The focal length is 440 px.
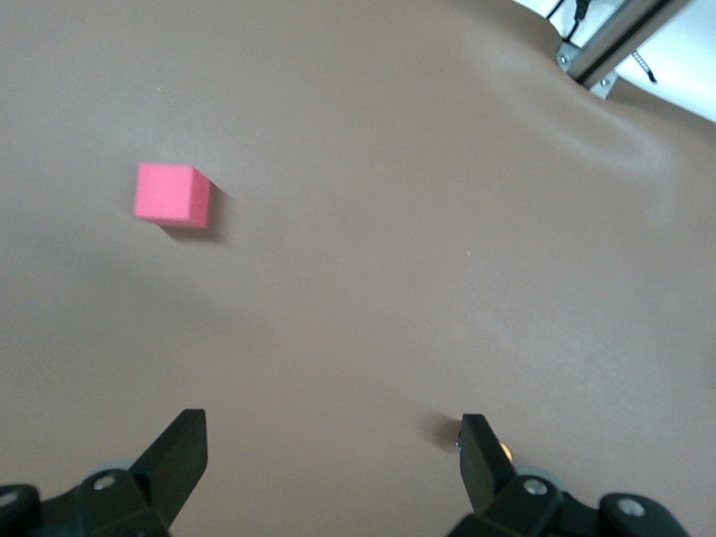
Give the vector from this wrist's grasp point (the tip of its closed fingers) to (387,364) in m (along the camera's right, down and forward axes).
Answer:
(0.042, 0.047, 0.357)

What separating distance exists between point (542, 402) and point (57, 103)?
2.280 feet

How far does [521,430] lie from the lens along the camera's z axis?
520 millimetres

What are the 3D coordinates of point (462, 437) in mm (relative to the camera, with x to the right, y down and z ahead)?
(35, 56, 148)

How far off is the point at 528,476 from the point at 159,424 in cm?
51.0

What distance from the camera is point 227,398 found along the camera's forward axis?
1.692ft

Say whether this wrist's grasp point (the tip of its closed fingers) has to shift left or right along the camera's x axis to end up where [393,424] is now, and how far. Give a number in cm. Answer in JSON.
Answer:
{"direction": "right", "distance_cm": 4.8}

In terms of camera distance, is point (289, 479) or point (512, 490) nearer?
point (512, 490)

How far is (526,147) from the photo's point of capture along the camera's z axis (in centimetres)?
53.3

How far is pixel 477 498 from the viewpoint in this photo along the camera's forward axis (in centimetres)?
12.8

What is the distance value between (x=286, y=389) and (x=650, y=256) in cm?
47.4

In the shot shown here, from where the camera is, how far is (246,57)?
1.752 feet

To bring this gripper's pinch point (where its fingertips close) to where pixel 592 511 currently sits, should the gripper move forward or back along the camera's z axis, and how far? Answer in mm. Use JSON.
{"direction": "back", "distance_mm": 63}

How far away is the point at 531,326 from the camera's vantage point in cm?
52.6

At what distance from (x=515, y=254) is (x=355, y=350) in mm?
227

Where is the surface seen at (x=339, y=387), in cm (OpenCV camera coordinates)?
(-2.6, 13.7, 51.9)

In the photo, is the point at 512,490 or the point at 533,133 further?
the point at 533,133

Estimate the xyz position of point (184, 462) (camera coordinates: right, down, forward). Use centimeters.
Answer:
(-5.4, 5.8, 13.2)

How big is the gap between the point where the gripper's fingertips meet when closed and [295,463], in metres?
0.392

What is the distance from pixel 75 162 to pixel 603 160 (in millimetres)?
649

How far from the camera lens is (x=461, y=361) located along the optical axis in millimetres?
522

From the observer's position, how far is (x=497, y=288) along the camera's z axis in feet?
1.728

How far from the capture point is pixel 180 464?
12.9 cm

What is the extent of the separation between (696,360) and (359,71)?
1.793 ft
